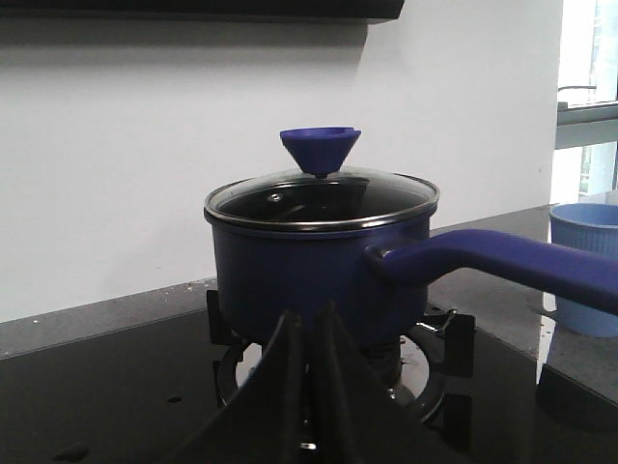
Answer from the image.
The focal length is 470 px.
The distance of the surface at (402, 118) from the surface at (599, 214) is about 29.1 centimetres.
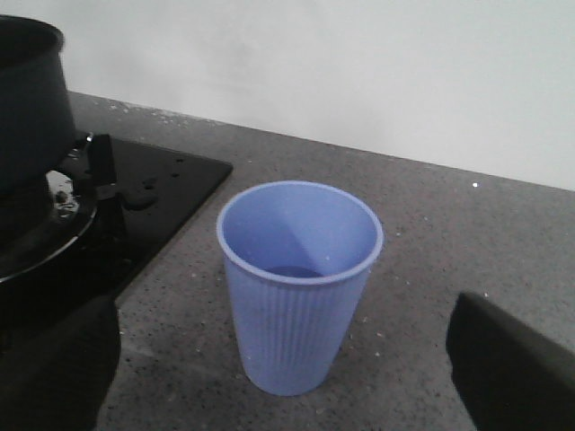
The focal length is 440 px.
The distance of the surface at (528, 290) from the surface at (567, 223) is about 12.2 centimetres.
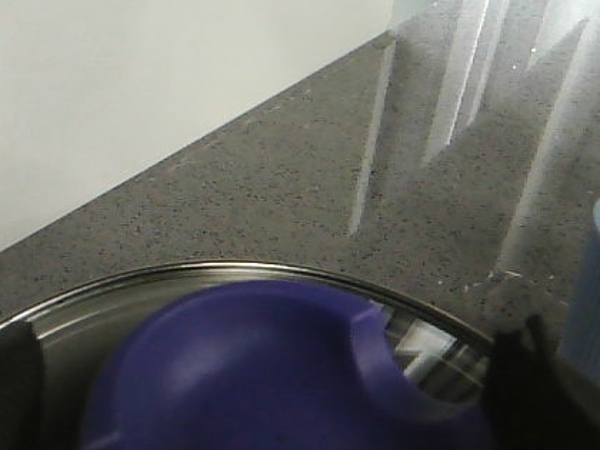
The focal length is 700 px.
The distance of the surface at (52, 203) from the surface at (27, 320) is about 27.5 centimetres.
